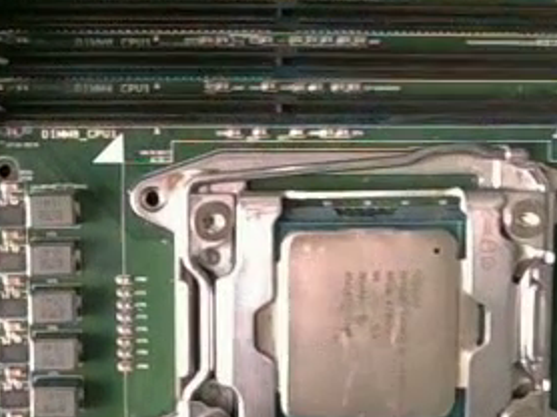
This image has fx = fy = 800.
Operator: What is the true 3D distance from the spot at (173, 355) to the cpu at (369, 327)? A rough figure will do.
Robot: I'd say 4 centimetres.
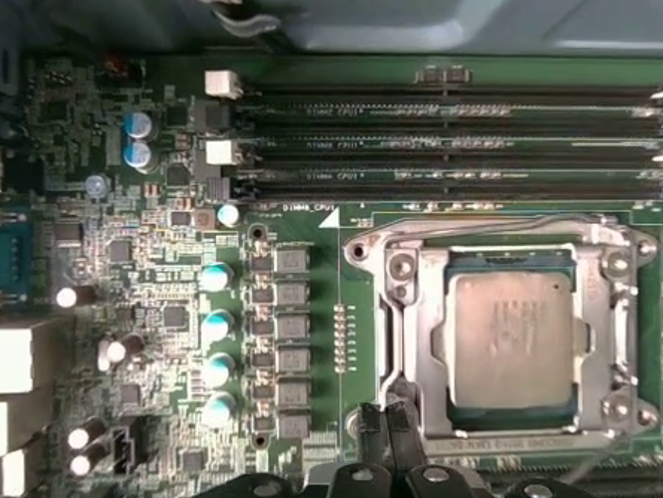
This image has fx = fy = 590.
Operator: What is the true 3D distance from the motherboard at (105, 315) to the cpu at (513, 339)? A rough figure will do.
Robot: I'd say 13 centimetres.
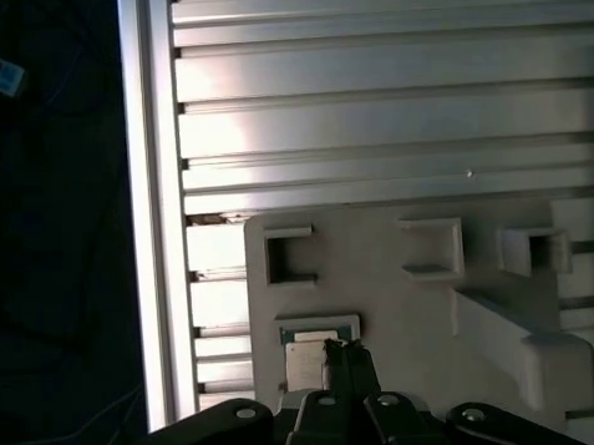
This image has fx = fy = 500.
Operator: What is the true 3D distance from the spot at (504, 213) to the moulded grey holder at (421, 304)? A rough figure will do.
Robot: I'd say 9 centimetres.
